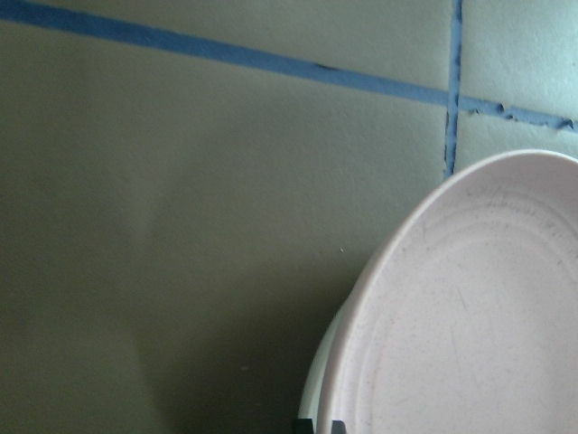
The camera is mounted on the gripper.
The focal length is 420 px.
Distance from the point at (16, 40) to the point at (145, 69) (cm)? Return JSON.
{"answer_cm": 5.1}
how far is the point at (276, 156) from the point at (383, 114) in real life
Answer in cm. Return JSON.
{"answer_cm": 7.6}
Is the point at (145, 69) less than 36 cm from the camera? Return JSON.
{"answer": true}
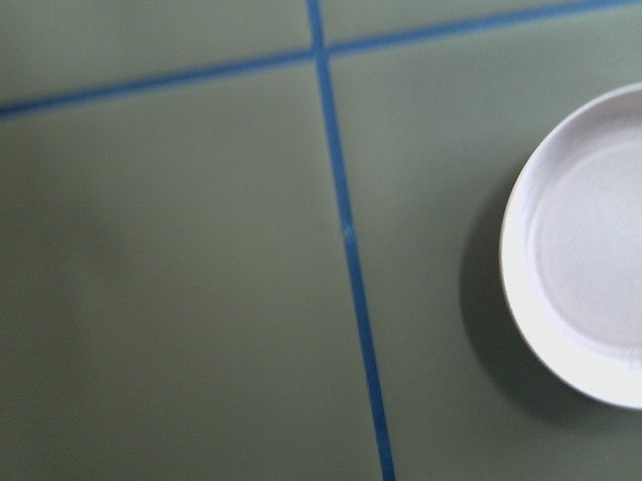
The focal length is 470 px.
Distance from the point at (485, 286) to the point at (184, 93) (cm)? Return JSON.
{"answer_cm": 27.5}
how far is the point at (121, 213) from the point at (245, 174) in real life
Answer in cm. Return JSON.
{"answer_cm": 10.1}
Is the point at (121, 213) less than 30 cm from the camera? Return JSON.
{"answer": false}
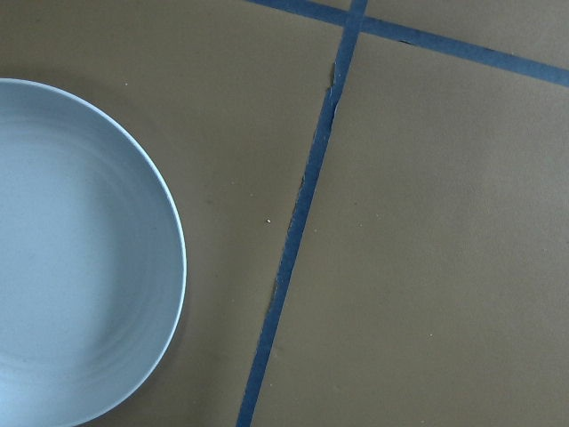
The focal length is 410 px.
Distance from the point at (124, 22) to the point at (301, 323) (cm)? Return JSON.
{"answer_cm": 23.4}
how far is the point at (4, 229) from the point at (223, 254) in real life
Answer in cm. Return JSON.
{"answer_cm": 14.9}
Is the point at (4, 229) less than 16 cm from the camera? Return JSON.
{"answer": false}
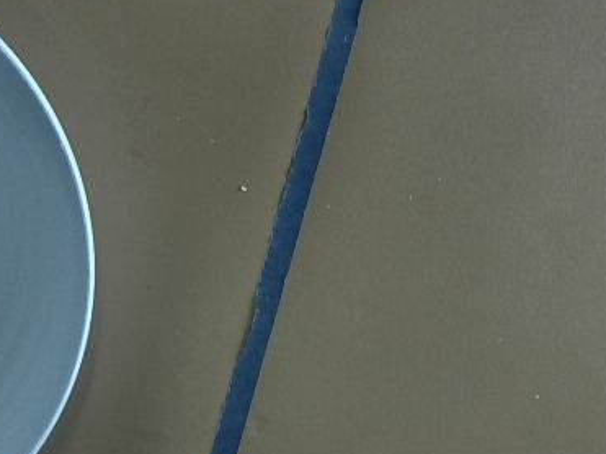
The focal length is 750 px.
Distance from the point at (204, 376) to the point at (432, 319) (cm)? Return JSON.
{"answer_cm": 9.0}
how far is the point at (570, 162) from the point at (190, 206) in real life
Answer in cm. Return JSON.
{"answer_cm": 14.3}
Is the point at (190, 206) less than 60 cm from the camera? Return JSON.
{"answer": true}
